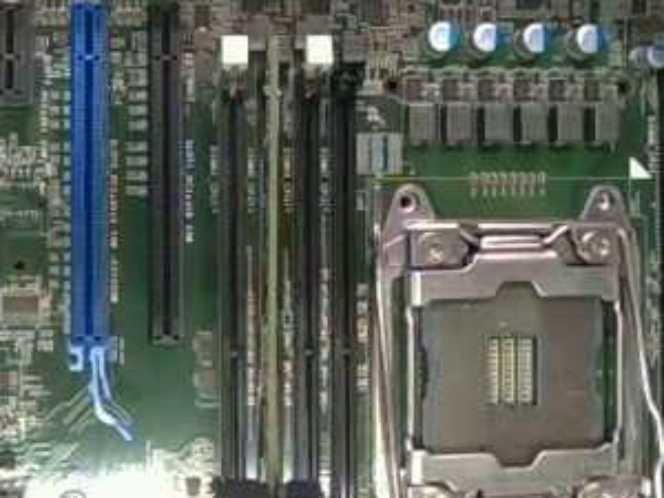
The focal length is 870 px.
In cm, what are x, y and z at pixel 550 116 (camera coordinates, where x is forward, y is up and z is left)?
(25.2, 3.8, -6.1)

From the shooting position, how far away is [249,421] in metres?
0.244

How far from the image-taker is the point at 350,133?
0.241 meters

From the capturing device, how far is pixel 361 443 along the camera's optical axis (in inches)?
9.82

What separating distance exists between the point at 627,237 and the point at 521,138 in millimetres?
42

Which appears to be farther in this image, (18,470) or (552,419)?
(552,419)

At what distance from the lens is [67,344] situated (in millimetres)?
232

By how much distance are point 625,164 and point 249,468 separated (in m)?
0.137

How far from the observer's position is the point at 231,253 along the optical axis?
24.1cm

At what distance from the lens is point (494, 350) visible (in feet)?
0.831

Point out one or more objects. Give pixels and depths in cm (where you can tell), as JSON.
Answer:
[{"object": "processor socket", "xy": [512, 366], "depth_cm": 25.4}, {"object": "ram", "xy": [271, 284]}]

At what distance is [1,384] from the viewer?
0.232m

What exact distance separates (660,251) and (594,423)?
0.174 feet

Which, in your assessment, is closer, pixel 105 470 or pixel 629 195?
pixel 105 470

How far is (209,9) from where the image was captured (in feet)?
0.777

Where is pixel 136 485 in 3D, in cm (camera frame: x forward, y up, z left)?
(24.1, -6.5, 5.4)

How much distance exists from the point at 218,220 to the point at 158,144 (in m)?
0.027
